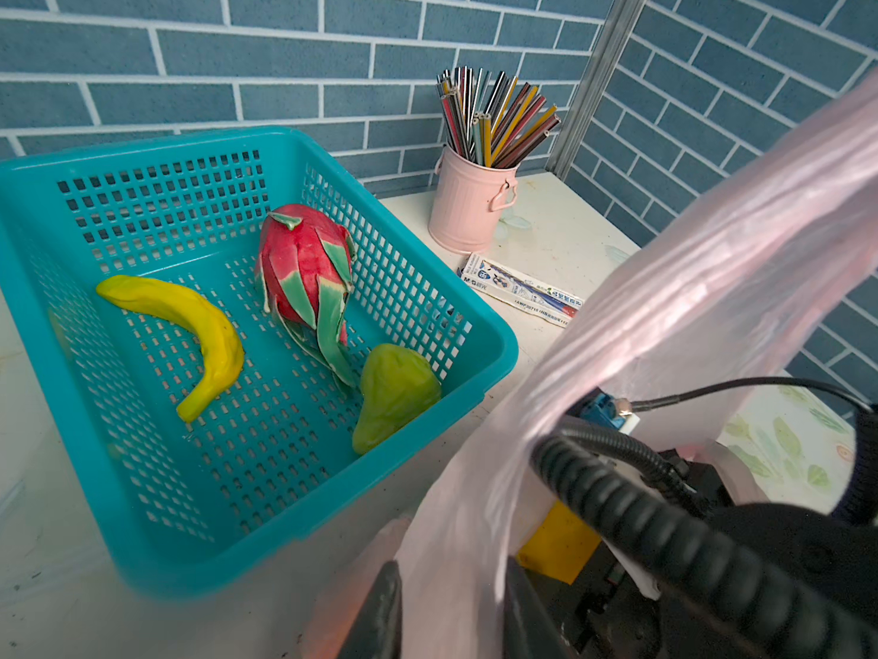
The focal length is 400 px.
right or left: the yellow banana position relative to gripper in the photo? left
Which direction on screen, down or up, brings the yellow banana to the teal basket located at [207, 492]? down
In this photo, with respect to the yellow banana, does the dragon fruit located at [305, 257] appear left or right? right
